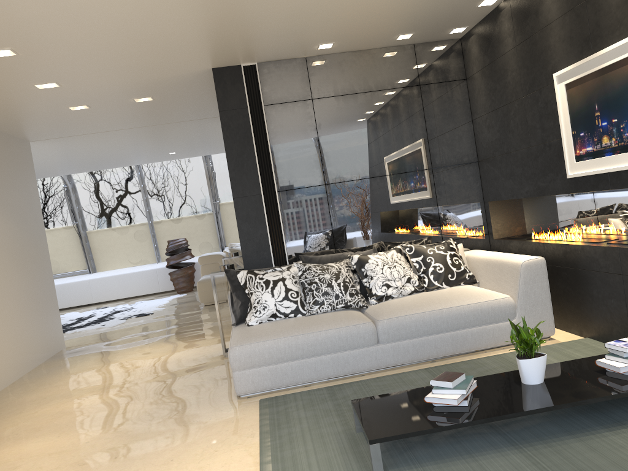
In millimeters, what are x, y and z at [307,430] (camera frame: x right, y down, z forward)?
(-39, 1190, 3314)

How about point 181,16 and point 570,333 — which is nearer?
point 181,16

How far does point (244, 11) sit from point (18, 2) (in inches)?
59.8

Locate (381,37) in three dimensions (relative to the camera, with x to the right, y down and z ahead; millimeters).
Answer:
(651, -1919, 5276)

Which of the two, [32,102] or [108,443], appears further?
[32,102]

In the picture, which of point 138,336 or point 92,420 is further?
point 138,336

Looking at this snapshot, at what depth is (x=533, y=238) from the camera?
5116mm

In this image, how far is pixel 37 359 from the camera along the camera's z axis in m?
6.64

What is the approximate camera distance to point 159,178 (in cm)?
1275

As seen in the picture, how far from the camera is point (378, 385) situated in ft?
12.9

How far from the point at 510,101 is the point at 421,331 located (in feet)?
7.42

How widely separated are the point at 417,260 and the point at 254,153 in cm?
193

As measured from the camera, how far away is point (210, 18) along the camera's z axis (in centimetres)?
413

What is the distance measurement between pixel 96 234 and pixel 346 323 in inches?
400

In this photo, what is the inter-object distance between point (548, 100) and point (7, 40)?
412 centimetres

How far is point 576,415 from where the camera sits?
295 centimetres

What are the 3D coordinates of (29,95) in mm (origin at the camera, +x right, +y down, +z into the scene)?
(-2824, -1383, 5392)

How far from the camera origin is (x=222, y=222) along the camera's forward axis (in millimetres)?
13239

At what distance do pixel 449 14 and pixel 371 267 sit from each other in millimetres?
2387

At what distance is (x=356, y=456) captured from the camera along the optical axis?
2.87m

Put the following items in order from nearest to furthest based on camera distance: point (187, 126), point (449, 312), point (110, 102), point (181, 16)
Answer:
point (181, 16) → point (449, 312) → point (110, 102) → point (187, 126)

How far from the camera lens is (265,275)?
481 cm

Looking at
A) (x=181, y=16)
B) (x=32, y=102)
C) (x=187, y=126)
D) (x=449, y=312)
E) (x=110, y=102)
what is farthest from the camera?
(x=187, y=126)
